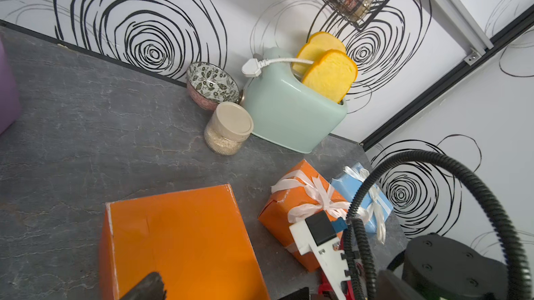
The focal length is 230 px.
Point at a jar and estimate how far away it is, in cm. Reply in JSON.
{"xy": [230, 125], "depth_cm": 41.9}
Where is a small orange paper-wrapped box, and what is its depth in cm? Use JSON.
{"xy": [289, 198], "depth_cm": 39.2}
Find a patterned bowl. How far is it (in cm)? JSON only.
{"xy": [212, 88], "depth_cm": 53.9}
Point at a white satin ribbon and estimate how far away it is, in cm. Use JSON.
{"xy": [375, 205], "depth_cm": 50.8}
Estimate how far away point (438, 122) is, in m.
0.713
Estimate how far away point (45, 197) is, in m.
0.278
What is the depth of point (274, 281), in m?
0.381
